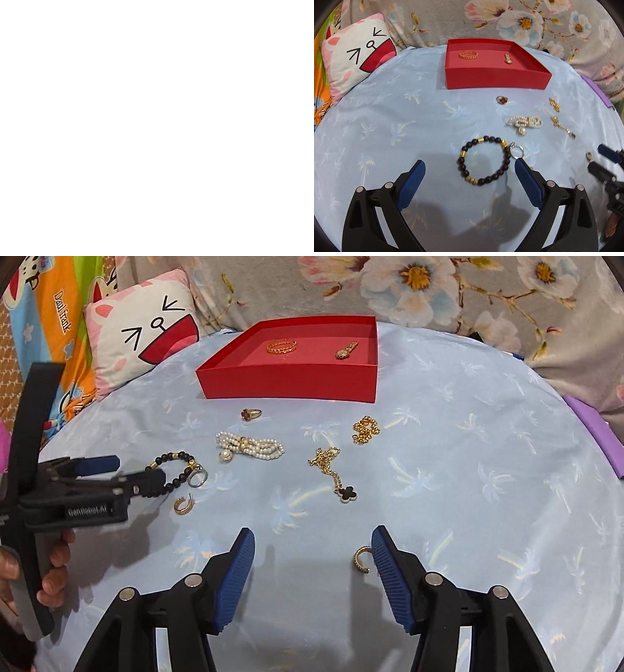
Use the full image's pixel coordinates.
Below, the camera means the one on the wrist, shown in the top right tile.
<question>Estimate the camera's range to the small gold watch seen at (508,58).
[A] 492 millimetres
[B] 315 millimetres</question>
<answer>B</answer>
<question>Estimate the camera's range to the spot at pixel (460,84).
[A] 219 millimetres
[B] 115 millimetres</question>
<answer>A</answer>
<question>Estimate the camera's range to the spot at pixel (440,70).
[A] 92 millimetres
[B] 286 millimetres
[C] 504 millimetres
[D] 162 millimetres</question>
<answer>B</answer>
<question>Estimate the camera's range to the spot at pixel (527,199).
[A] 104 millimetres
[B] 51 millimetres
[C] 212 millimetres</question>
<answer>A</answer>
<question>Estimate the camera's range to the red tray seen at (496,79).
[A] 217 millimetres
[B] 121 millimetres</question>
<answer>A</answer>
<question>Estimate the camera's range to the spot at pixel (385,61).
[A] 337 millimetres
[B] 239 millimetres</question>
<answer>A</answer>
